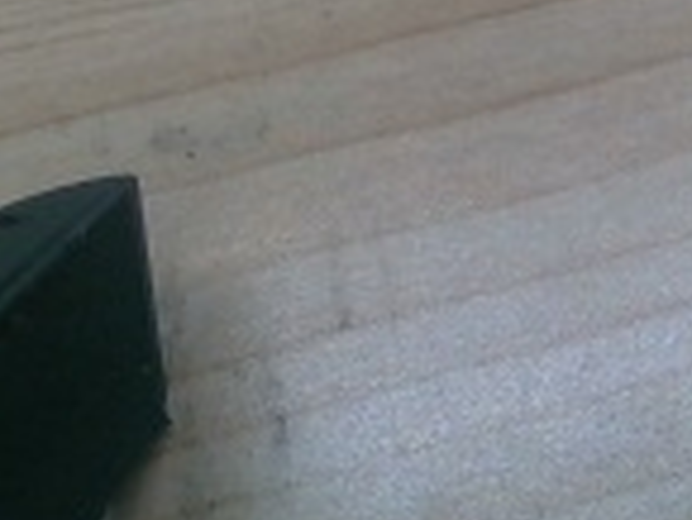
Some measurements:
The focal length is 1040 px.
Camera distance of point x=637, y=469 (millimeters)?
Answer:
Approximately 94 mm.
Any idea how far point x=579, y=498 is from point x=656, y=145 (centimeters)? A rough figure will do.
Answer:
~4 cm
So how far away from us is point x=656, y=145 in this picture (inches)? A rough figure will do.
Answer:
4 in or so.
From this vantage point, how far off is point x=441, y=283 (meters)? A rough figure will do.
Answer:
Looks like 0.10 m.
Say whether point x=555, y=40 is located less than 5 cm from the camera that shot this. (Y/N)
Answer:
N
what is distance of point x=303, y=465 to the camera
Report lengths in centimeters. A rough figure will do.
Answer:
10 cm or so.
